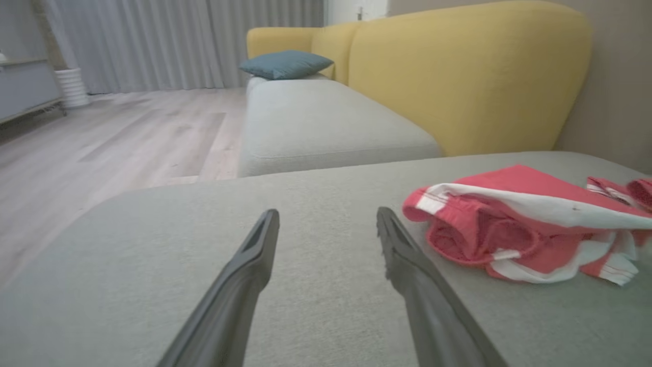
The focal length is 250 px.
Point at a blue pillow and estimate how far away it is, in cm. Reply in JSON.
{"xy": [291, 64], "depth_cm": 154.7}
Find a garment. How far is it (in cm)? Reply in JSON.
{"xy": [521, 225], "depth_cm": 21.6}
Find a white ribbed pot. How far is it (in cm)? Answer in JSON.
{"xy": [75, 97], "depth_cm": 237.1}
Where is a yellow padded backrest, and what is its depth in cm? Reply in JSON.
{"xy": [474, 68], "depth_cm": 61.2}
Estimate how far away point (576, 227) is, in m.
0.207
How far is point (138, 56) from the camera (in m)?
2.970
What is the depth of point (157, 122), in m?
1.974
